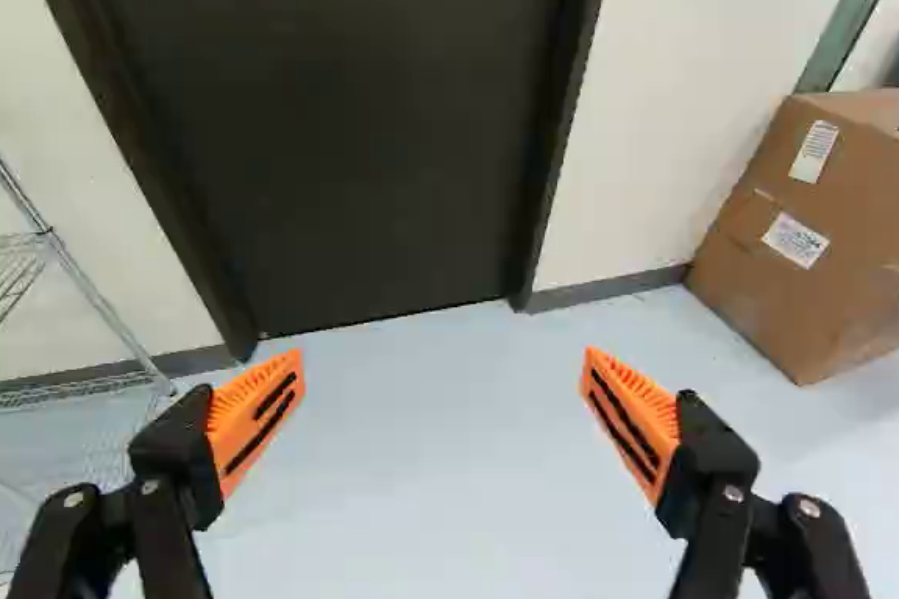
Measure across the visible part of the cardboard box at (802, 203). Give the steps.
Real size: about 83.4 cm
Endpoints: (802, 94), (802, 384)
Size in the image = 384 - 94 = 290 px
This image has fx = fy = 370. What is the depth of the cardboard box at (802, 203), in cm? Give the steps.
Depth = focal length * real size / size in the image = 370 * 83.4 / 290 = 106.4 cm
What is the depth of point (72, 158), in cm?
78.0
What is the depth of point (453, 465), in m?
0.91
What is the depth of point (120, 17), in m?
0.67
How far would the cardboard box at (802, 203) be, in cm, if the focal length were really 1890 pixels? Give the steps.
Depth = focal length * real size / size in the image = 1890 * 83.4 / 290 = 543.5 cm
